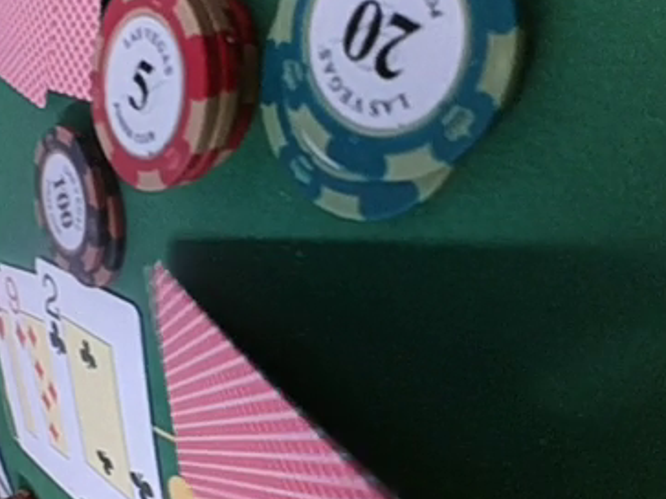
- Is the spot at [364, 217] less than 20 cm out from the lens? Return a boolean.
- true
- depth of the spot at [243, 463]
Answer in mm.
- 113 mm, roughly.
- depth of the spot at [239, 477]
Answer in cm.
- About 11.5 cm from the camera.
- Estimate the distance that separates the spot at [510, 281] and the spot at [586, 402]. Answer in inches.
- About 0.8 in.
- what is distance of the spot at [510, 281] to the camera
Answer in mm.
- Depth: 82 mm.
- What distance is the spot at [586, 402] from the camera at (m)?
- Roughly 0.078 m from the viewpoint.
